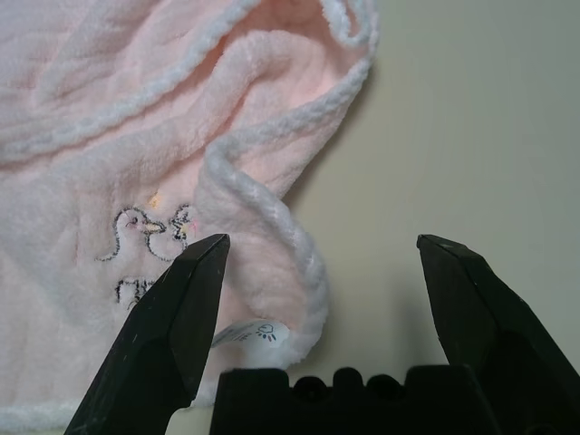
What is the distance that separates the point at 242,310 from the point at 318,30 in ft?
0.491

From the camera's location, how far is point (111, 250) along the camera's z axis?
0.511 ft

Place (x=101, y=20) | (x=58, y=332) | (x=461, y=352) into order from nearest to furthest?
(x=461, y=352)
(x=58, y=332)
(x=101, y=20)

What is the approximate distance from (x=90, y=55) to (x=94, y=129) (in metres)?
0.043

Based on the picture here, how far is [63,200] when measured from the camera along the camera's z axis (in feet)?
0.522

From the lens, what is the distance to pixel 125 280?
153mm

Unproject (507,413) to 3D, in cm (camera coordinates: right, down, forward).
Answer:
(4.6, 4.1, 7.2)

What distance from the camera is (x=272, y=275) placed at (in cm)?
14.1

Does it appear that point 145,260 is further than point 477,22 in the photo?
No

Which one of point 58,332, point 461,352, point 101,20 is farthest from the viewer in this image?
point 101,20

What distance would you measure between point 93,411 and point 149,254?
0.336 ft

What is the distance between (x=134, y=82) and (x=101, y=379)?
0.158 metres

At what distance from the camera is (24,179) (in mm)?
159

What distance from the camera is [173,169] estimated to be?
16.9 centimetres

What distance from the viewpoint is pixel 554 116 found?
22.0cm

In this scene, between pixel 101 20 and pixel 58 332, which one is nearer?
pixel 58 332

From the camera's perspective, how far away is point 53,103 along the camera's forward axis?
172mm

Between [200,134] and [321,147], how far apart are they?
60 millimetres

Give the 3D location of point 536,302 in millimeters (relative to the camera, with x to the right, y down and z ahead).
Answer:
(131, 44, 182)

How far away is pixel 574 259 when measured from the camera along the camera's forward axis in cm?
19.2

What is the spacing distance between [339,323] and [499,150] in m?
0.140

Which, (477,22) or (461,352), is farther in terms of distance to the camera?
(477,22)

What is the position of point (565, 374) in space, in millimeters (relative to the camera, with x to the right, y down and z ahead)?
(52, 29, 64)
